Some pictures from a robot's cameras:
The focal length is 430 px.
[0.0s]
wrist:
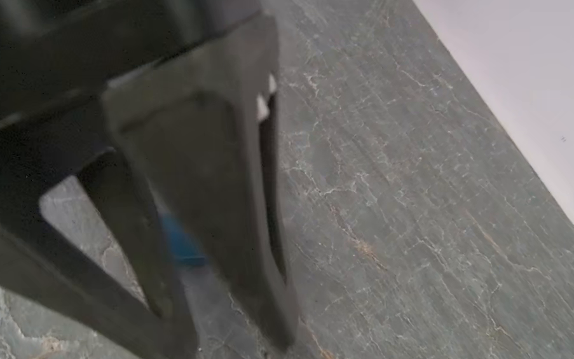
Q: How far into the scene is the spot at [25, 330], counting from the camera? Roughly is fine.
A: Its depth is about 25 centimetres.
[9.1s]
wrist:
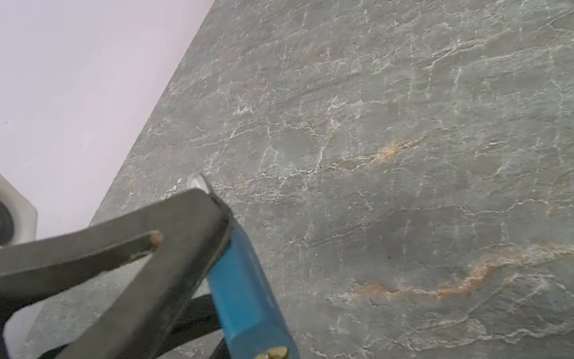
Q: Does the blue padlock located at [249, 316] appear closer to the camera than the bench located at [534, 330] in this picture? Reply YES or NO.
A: YES
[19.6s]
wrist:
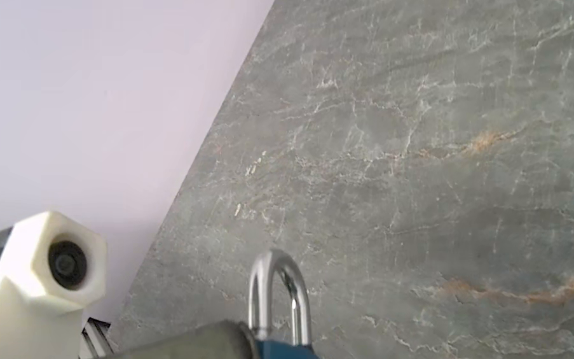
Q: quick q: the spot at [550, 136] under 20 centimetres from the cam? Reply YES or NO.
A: NO
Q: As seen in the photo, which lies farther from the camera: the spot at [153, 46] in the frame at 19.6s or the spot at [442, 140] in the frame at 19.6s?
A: The spot at [153, 46] in the frame at 19.6s is further away.
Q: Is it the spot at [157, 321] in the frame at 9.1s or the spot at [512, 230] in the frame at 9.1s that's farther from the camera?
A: The spot at [512, 230] in the frame at 9.1s is further away.
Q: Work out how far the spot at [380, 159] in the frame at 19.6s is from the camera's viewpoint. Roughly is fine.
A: Approximately 37 centimetres.
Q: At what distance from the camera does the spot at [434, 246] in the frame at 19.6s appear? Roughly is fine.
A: The depth is 29 centimetres.
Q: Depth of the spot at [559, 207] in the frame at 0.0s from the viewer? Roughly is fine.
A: About 58 centimetres.
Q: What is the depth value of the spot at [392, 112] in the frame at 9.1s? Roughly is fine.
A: Looks like 33 centimetres.
